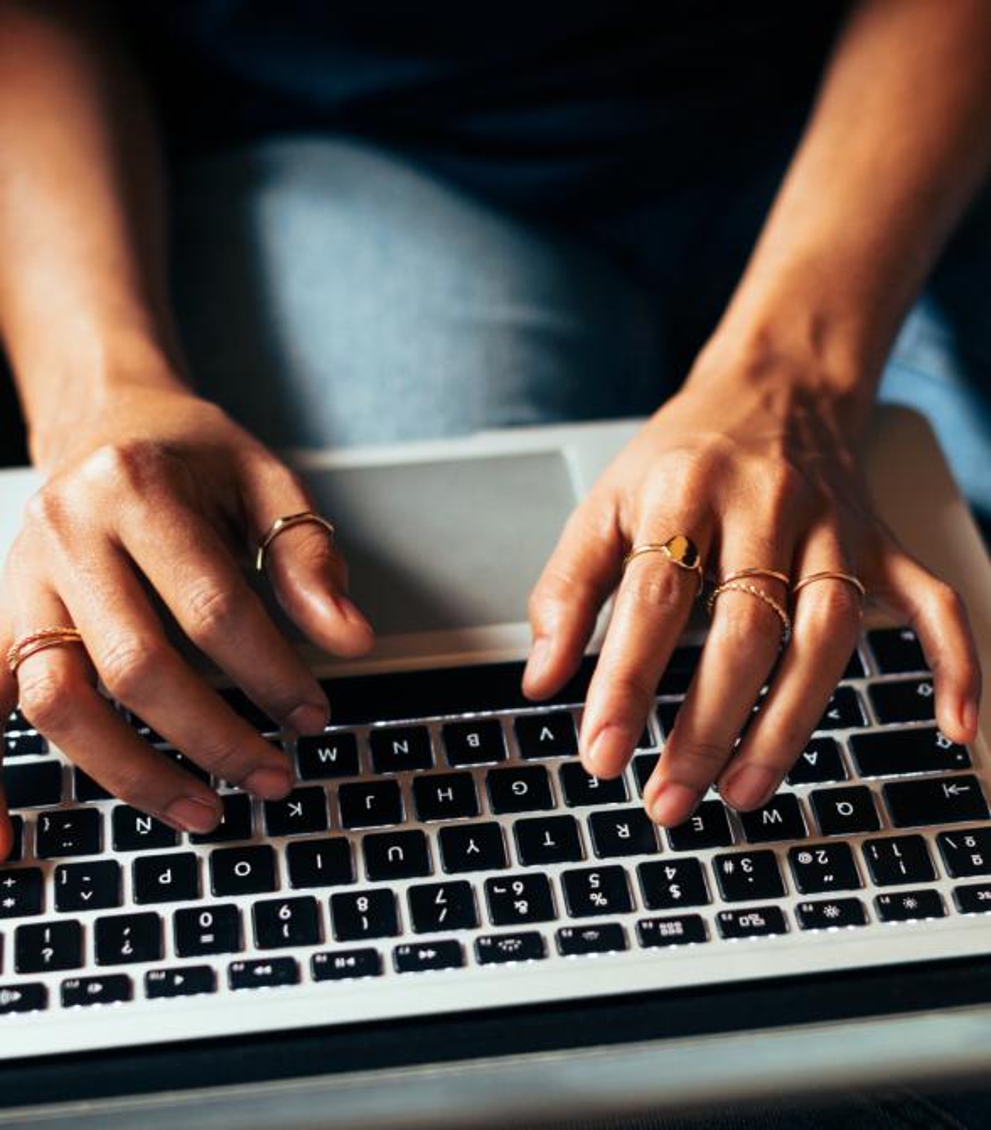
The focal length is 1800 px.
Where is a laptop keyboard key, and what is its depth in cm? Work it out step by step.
Pixel: (936, 801)
Edge pixels: (887, 803), (985, 800)
Span in the image = sqrt((985 - 887)^2 + (803 - 800)^2) = 98 px
Physical span: about 2.4 cm
Distance from the camera = focal length * physical span / span in the image = 1800 * 2.4 / 98 = 44.1 cm
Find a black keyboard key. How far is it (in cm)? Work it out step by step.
Pixel: (905, 753)
Edge pixels: (851, 751), (969, 756)
Span in the image = sqrt((969 - 851)^2 + (756 - 751)^2) = 118 px
Physical span: about 3.0 cm
Distance from the camera = focal length * physical span / span in the image = 1800 * 3.0 / 118 = 45.8 cm
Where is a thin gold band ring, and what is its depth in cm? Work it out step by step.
Pixel: (289, 525)
Edge pixels: (255, 555), (321, 515)
Span in the image = sqrt((321 - 255)^2 + (555 - 515)^2) = 77 px
Physical span: about 1.9 cm
Distance from the camera = focal length * physical span / span in the image = 1800 * 1.9 / 77 = 44.4 cm
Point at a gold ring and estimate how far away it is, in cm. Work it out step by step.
Pixel: (760, 597)
Edge pixels: (718, 586), (791, 623)
Span in the image = sqrt((791 - 718)^2 + (623 - 586)^2) = 82 px
Physical span: about 2.0 cm
Distance from the camera = focal length * physical span / span in the image = 1800 * 2.0 / 82 = 43.9 cm
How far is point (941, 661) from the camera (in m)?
0.453
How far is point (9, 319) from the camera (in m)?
0.550
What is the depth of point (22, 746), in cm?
44.6
